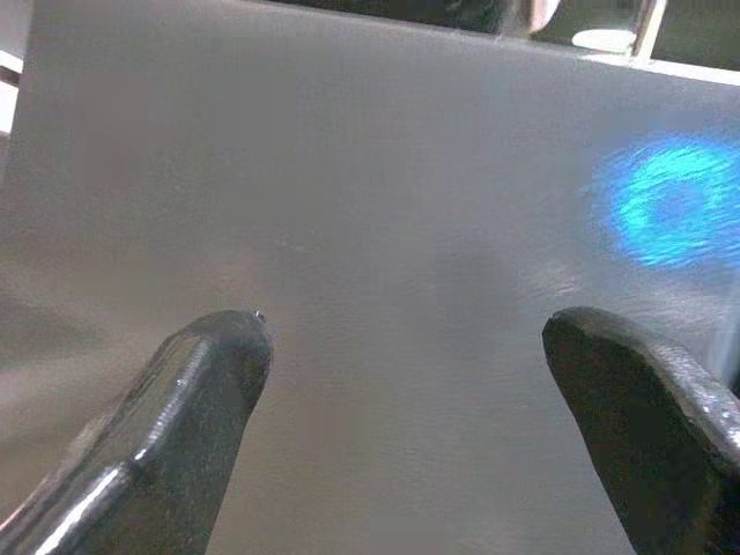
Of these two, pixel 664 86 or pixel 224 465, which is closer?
pixel 224 465

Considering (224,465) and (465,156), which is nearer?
(224,465)

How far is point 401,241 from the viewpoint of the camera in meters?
0.23

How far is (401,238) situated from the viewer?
0.23 m

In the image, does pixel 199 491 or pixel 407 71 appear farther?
pixel 407 71

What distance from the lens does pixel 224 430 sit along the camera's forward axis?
0.08 metres

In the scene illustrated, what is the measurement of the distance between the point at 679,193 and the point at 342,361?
169 millimetres

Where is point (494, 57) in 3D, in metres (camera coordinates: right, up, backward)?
(0.053, 0.102, -0.216)

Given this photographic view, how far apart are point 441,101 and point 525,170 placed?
0.05 m

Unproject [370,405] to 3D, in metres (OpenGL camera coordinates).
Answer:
(-0.004, -0.061, -0.232)

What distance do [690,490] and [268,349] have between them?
7.4cm

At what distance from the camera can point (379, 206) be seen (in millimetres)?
227

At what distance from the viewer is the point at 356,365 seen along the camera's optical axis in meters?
0.23

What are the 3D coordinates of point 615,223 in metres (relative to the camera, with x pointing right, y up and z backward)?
(0.105, 0.025, -0.211)

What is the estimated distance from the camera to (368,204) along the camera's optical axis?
228 millimetres

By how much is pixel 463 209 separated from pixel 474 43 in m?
0.08

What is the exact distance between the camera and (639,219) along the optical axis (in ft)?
0.69

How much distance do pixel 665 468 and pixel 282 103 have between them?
220 millimetres

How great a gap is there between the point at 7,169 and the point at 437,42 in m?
0.24

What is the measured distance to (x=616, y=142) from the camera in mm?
209

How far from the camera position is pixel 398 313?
228mm
